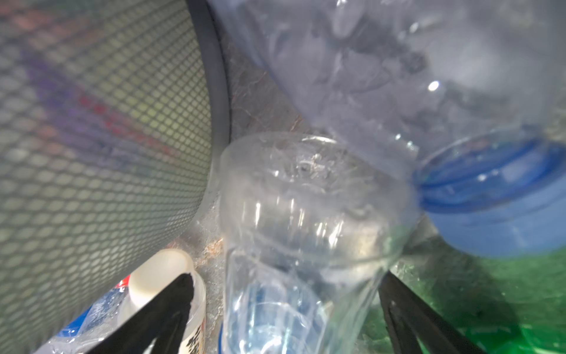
Estimate the camera's range to the spot at x=103, y=292. A rough figure will do.

98 millimeters.

Please determine whether the spot at x=68, y=202 is closer to the camera than the spot at x=447, y=301.

Yes.

What's the z-distance of the spot at x=500, y=314 from the camera? A rough figure will do.

90 millimeters.

More than 100 millimeters between the camera and the spot at x=156, y=50?

No.

How far off is the spot at x=156, y=50 from the spot at x=135, y=199? A rough figure will do.

52 millimeters.

Tell me the distance from the viewpoint to the spot at x=135, y=199. A rough figure will do.

76 millimeters.

What's the distance from my viewpoint to the spot at x=387, y=309? A rough figure will do.

82 millimeters.

Please estimate how far the spot at x=447, y=301 lies from the spot at x=387, y=309. A rough figure will do.

42 millimeters.

